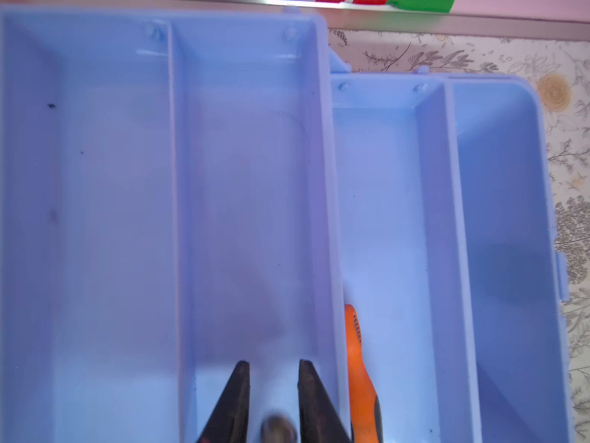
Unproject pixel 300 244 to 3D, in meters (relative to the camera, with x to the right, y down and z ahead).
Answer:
(0.002, 0.010, 0.116)

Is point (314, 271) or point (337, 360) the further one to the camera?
point (314, 271)

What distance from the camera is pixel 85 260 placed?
0.10m

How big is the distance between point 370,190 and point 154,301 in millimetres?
121

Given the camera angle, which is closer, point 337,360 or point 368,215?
point 337,360

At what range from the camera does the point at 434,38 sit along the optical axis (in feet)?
0.90

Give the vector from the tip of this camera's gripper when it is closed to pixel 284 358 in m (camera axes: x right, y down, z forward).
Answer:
(0.003, 0.004, 0.019)

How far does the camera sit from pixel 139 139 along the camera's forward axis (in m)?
0.11

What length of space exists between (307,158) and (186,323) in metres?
0.09

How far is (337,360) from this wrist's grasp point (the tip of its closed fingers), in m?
0.03

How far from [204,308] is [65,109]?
0.10 metres

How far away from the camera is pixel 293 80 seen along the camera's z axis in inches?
4.78

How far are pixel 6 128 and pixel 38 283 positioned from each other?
0.06 meters

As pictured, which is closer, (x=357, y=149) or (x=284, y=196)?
(x=284, y=196)

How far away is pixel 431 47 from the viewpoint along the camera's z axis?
10.72 inches

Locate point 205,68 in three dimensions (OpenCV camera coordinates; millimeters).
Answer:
(-43, -67, 116)

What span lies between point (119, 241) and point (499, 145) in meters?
0.23

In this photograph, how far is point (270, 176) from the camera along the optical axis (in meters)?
0.12

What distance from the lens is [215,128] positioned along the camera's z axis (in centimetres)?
11.3

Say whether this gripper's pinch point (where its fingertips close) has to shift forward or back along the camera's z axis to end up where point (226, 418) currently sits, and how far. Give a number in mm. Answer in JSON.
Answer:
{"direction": "back", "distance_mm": 29}

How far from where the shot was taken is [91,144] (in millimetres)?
105

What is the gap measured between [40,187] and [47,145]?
1.8 cm

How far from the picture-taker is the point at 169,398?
0.10 m

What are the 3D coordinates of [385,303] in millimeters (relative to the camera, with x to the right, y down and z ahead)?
(48, 42, 136)

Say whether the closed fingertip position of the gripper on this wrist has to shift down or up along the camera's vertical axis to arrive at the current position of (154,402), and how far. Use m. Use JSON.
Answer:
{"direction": "down", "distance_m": 0.021}
